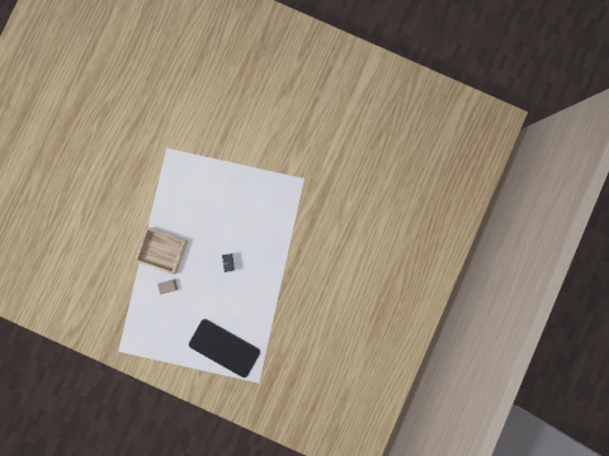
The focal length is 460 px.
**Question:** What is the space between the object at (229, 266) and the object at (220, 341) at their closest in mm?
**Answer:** about 110 mm

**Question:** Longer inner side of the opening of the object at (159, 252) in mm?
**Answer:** about 76 mm

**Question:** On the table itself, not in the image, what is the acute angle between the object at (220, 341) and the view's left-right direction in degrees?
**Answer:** about 29 deg

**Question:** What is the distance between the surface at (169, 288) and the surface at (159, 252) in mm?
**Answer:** about 83 mm

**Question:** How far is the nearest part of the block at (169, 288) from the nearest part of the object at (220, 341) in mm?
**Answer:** about 83 mm

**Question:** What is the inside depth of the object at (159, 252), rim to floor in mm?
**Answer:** about 37 mm

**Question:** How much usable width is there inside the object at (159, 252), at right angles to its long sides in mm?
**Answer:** about 65 mm

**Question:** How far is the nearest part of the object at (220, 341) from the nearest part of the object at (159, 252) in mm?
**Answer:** about 112 mm

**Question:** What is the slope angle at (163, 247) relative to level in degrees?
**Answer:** about 0 deg

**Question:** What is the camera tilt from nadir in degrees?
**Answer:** about 6 deg

